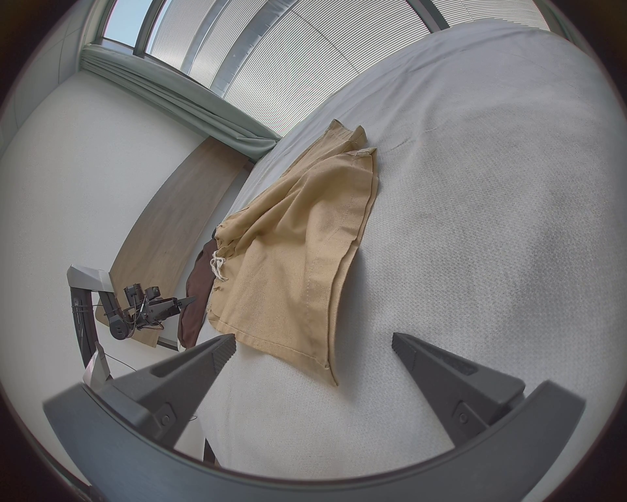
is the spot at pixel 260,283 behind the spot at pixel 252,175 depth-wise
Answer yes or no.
no
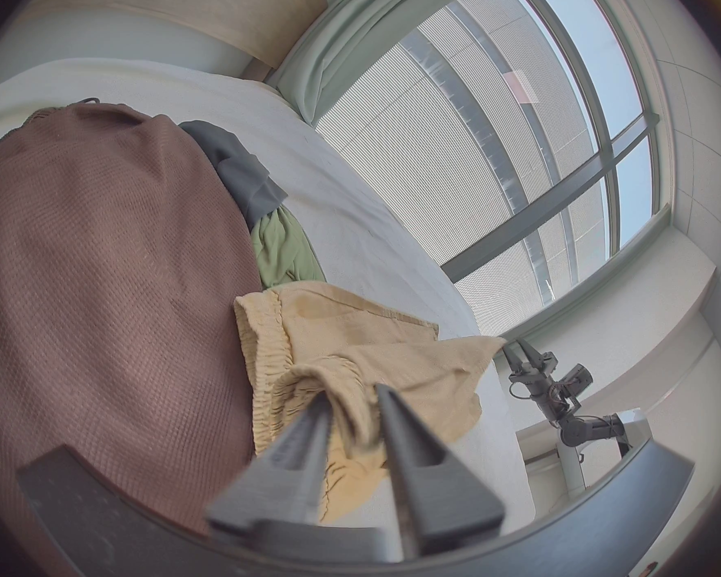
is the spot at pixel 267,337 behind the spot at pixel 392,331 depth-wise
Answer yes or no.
no
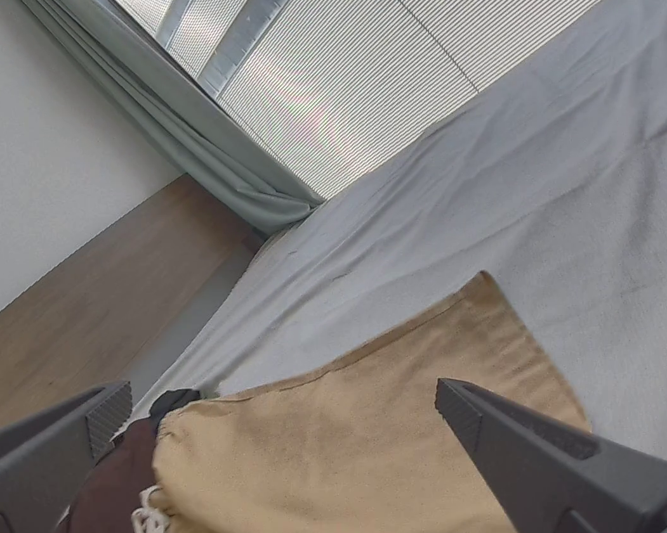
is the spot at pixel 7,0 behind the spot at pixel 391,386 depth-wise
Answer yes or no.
yes
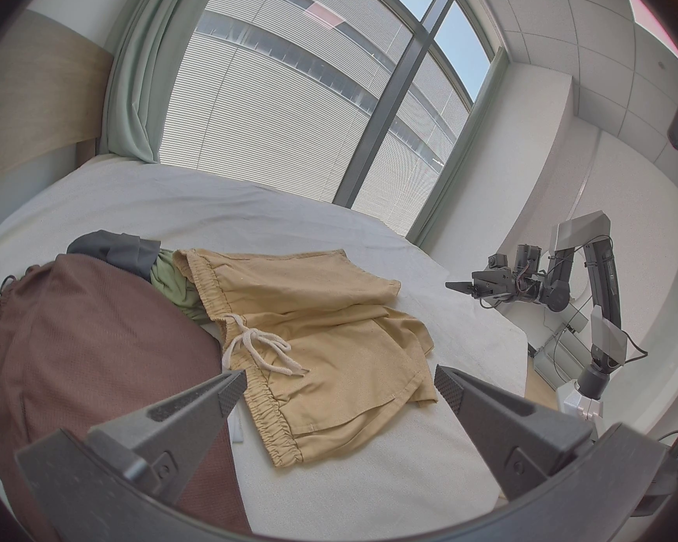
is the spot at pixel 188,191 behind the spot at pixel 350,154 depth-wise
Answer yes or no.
no
